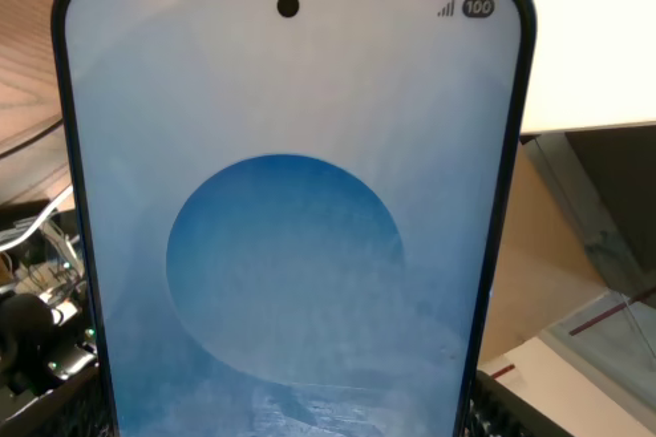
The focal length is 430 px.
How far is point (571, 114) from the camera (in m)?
0.711
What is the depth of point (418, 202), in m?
0.075
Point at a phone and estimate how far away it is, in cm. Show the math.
Pixel: (294, 128)
Endpoints: (82, 239), (498, 239)
Span in pixels = 498 - 82 = 416 px
Real span: about 7.6 cm
Distance = focal length * real span / span in pixels = 430 * 7.6 / 416 = 7.9 cm
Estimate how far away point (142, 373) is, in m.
0.088
